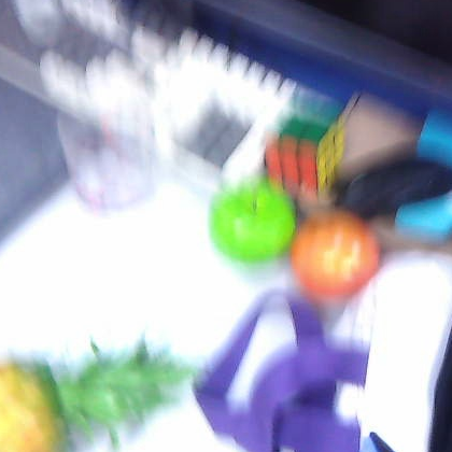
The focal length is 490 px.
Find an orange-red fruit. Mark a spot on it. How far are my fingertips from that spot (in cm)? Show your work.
Where the fingertips would meet: pixel (174, 440), depth: about 9.6 cm
Orange-red fruit: pixel (335, 255), depth: about 40.5 cm
Ahead = object depth - fingertip depth = 40.5 - 9.6 = 30.9 cm
Right of the fingertips: about 10.4 cm
Down from the fingertips: about -3.3 cm
Distance = sqrt(ahead^2 + right^2 + down^2) = sqrt(30.9^2 + 10.4^2 + (-3.3)^2) = 32.8 cm
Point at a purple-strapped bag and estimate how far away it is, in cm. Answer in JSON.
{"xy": [296, 408], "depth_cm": 35.0}
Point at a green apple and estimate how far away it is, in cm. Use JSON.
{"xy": [253, 221], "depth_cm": 41.5}
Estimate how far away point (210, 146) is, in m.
0.479
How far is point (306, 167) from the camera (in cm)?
46.4
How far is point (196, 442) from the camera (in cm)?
38.2
